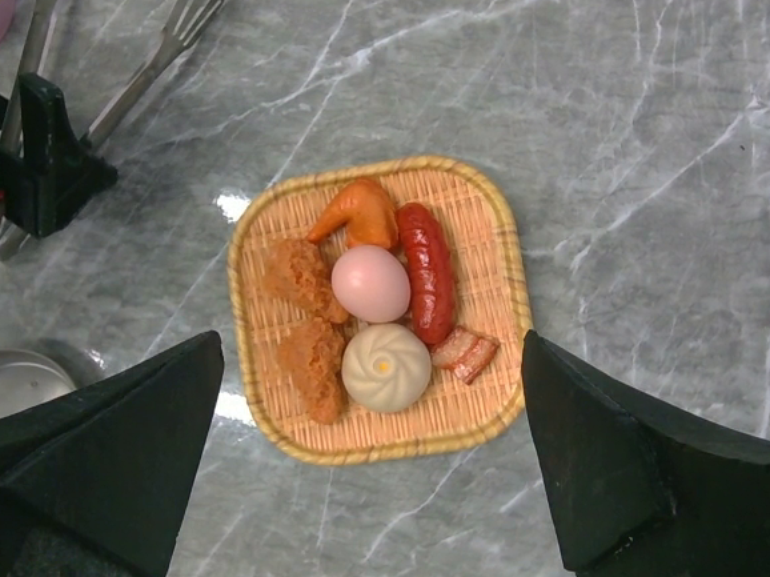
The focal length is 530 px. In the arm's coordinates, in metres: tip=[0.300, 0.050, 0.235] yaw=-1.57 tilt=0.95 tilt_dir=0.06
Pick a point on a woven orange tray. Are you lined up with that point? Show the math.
Woven orange tray: pixel (454, 416)
Where the gripper would land if lowered vertically: (408, 330)
Offset right in the image ≈ 0.030 m
Offset up in the image ≈ -0.058 m
Image right, in the arm's axes = (cos(yaw), sin(yaw)) = (cos(-1.57), sin(-1.57)) = (0.001, -1.000)
Image up, in the arm's axes = (-sin(yaw), cos(yaw)) = (1.000, 0.001)
Move = offset right × image right + offset up × image up = 0.030 × (0.001, -1.000) + (-0.058) × (1.000, 0.001) = (-0.058, -0.030) m
Goal = tip + move = (0.300, 0.050) + (-0.058, -0.030) = (0.242, 0.020) m
Length of the move = √((-0.058)² + (-0.030)²) = 0.065 m
Lined up (within 0.02 m)? 0.065 ≥ 0.02, so no
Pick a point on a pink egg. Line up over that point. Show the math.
Pink egg: pixel (369, 277)
Where the gripper would land if lowered vertically: (408, 330)
Offset right in the image ≈ -0.024 m
Offset up in the image ≈ 0.034 m
Image right, in the arm's axes = (cos(yaw), sin(yaw)) = (cos(-1.57), sin(-1.57)) = (0.001, -1.000)
Image up, in the arm's axes = (-sin(yaw), cos(yaw)) = (1.000, 0.001)
Move = offset right × image right + offset up × image up = -0.024 × (0.001, -1.000) + 0.034 × (1.000, 0.001) = (0.034, 0.024) m
Goal = tip + move = (0.300, 0.050) + (0.034, 0.024) = (0.334, 0.074) m
Length of the move = √(0.034² + 0.024²) = 0.042 m
Lined up to begin with (within 0.02 m)? 0.042 ≥ 0.02, so no
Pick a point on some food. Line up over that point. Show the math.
Food: pixel (386, 360)
Where the gripper would land if lowered vertically: (408, 330)
Offset right in the image ≈ -0.014 m
Offset up in the image ≈ -0.018 m
Image right, in the arm's axes = (cos(yaw), sin(yaw)) = (cos(-1.57), sin(-1.57)) = (0.001, -1.000)
Image up, in the arm's axes = (-sin(yaw), cos(yaw)) = (1.000, 0.001)
Move = offset right × image right + offset up × image up = -0.014 × (0.001, -1.000) + (-0.018) × (1.000, 0.001) = (-0.018, 0.014) m
Goal = tip + move = (0.300, 0.050) + (-0.018, 0.014) = (0.282, 0.064) m
Length of the move = √((-0.018)² + 0.014²) = 0.023 m
Lined up to begin with (within 0.02 m)? 0.023 ≥ 0.02, so no
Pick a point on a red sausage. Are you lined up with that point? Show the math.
Red sausage: pixel (420, 231)
Where the gripper would land if lowered vertically: (408, 330)
Offset right in the image ≈ 0.007 m
Offset up in the image ≈ 0.065 m
Image right, in the arm's axes = (cos(yaw), sin(yaw)) = (cos(-1.57), sin(-1.57)) = (0.001, -1.000)
Image up, in the arm's axes = (-sin(yaw), cos(yaw)) = (1.000, 0.001)
Move = offset right × image right + offset up × image up = 0.007 × (0.001, -1.000) + 0.065 × (1.000, 0.001) = (0.065, -0.007) m
Goal = tip + move = (0.300, 0.050) + (0.065, -0.007) = (0.365, 0.043) m
Length of the move = √(0.065² + (-0.007)²) = 0.065 m
Lined up (within 0.02 m)? 0.065 ≥ 0.02, so no
